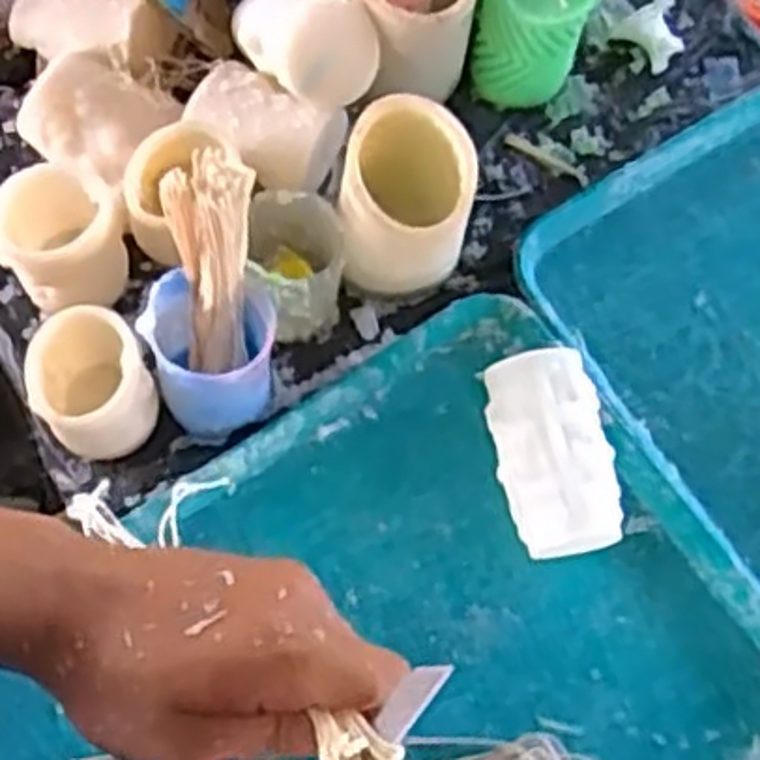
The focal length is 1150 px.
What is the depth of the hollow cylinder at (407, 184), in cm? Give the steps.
Endpoints: (422, 96), (385, 298)
Physical size ≈ 12.9 cm
Size in the image = √((422 - 385)² + (298 - 96)²) = 205 px
Distance = focal length · physical size / size in the image = 1150 · 12.9 / 205 = 72.4 cm
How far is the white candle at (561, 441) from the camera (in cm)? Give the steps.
Endpoints: (532, 349), (573, 556)
Physical size ≈ 12.9 cm
Size in the image = √((573 - 532)² + (556 - 349)²) = 211 px
Distance = focal length · physical size / size in the image = 1150 · 12.9 / 211 = 70.3 cm
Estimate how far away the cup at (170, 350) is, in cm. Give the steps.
Endpoints: (183, 273), (184, 431)
Physical size ≈ 9.5 cm
Size in the image = √((184 - 183)² + (431 - 273)²) = 158 px
Distance = focal length · physical size / size in the image = 1150 · 9.5 / 158 = 69.1 cm
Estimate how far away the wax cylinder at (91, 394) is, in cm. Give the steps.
Endpoints: (90, 306), (90, 462)
Physical size ≈ 9.3 cm
Size in the image = 462 - 306 = 156 px
Distance = focal length · physical size / size in the image = 1150 · 9.3 / 156 = 68.6 cm
